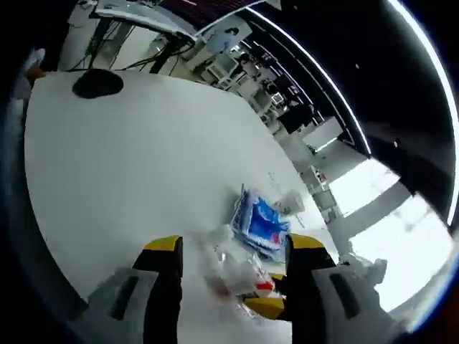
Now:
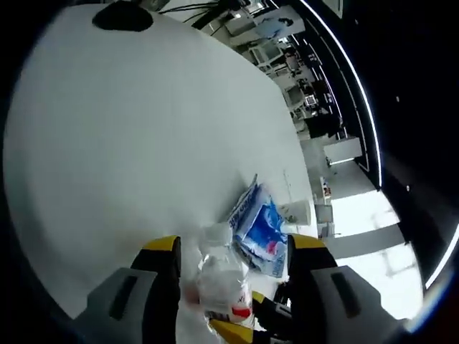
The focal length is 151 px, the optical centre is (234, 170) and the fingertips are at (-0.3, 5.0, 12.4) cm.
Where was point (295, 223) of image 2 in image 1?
[291, 214]
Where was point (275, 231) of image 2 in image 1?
[272, 222]
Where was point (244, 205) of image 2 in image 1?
[240, 209]
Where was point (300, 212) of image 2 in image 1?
[291, 202]
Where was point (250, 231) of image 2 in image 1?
[251, 228]
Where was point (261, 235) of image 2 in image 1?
[263, 230]
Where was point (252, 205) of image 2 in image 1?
[245, 206]
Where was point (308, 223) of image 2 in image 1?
[302, 210]
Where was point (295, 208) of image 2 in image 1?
[287, 200]
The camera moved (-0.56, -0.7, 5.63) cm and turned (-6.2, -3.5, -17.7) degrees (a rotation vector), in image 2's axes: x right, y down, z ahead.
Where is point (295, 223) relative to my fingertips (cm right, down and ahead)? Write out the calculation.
Match in image 1: (291, 214)
Lens distortion: too large to triangulate
Depth ≈ 31.8 cm
Right of the camera ≈ 14.5 cm
Down from the camera ≈ 12.6 cm
Offset = (right, down, depth) - fingertips = (14.5, 12.6, 31.8) - (-0.3, 5.0, 12.4) = (14.8, 7.6, 19.4) cm
Between the fingers? no
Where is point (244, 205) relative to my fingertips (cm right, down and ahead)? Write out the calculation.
Match in image 1: (240, 209)
Lens distortion: small
Corrected for the turn = (240, 209) rotated by (6.2, 3.5, 17.7) degrees = (239, 194)
Disparity in y = 194 - 205 = -11 px
Pixels from centre = 194 - 170 = 24 px
Depth = (focal length * move down - pixels from centre * move ahead) / disparity = (151 * (-0.7) - 24 * 5.63) / (-11) = (-105.7 - 135.12) / (-11) = -240.82 / (-11) = 21.9 cm
Right of the camera = (x - centre x) * depth / focal length = (244 - 234) * 21.9 / 151 = 1.5 cm
Down from the camera = (y - centre y) * depth / focal length = (205 - 170) * 21.9 / 151 = 5.1 cm
Offset = (right, down, depth) - fingertips = (1.5, 5.1, 21.9) - (-0.3, 5.0, 12.4) = (1.8, 0.1, 9.5) cm
Between the fingers? no
